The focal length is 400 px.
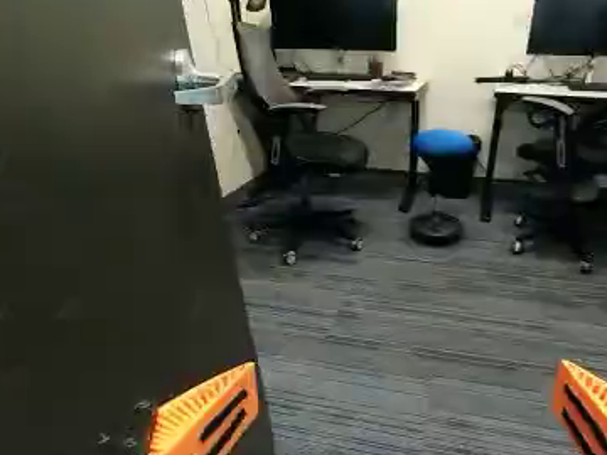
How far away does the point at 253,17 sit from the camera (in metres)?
2.963

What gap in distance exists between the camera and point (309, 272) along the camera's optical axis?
6.897ft

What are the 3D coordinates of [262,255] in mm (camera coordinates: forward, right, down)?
(2313, -216, 158)

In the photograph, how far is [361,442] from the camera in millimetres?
1162

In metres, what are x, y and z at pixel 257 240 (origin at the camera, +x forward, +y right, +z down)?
(2.475, -0.257, 0.081)

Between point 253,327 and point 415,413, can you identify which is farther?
point 253,327

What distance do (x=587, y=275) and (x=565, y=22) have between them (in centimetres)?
148.4

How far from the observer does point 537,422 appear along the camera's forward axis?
1.104 metres

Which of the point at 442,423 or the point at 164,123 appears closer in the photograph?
the point at 164,123

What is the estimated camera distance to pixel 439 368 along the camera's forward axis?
4.539ft

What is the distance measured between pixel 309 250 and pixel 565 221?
155.0 centimetres

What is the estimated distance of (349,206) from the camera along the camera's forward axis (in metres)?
2.857

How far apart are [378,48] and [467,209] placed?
1.192m

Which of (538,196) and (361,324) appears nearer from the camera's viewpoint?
(361,324)

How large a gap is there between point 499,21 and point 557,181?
4.099 ft

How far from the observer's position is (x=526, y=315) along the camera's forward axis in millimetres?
1577

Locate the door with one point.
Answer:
[10,233]

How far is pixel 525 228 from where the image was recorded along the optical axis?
231.6cm
